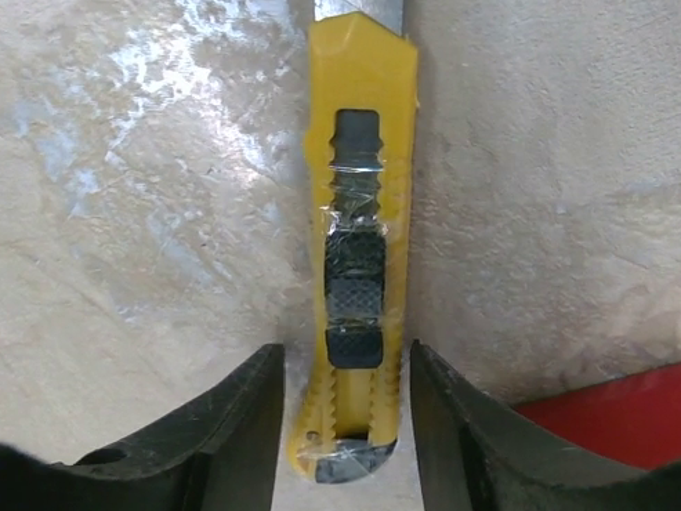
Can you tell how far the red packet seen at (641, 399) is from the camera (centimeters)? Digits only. 14.2
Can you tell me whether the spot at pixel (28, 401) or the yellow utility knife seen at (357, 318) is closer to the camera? yellow utility knife seen at (357, 318)
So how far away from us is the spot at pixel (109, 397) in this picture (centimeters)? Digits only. 16.6
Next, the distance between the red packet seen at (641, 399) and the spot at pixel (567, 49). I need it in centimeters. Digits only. 9.2
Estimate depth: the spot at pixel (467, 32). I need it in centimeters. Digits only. 11.7
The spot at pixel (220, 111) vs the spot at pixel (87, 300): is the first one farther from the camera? No.
